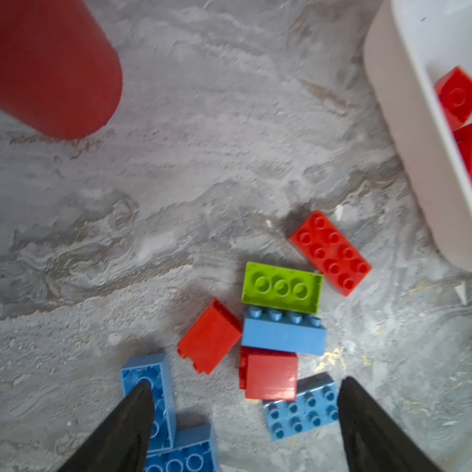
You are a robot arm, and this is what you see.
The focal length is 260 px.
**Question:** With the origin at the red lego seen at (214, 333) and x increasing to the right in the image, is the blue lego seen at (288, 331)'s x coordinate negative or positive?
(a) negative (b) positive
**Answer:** b

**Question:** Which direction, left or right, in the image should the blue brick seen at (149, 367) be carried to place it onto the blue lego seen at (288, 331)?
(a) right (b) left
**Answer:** a

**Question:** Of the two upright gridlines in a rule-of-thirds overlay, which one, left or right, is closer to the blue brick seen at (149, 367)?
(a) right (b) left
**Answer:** b

